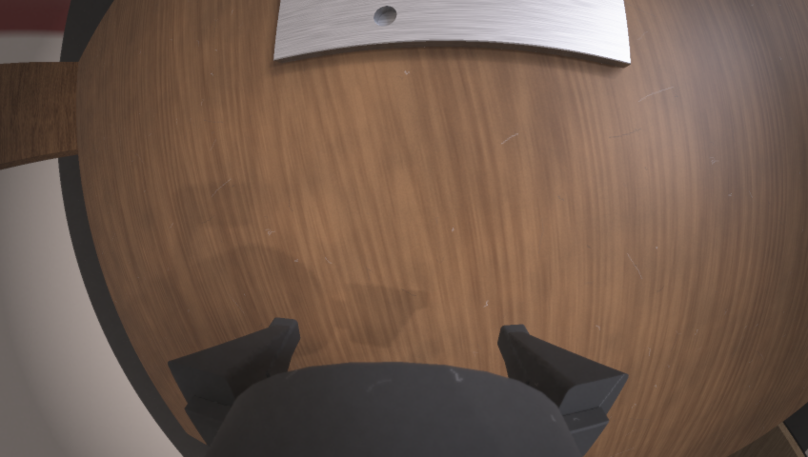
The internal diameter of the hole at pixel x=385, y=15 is 1 cm.
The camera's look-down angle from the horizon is 69°.
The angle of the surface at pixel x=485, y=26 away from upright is 90°.
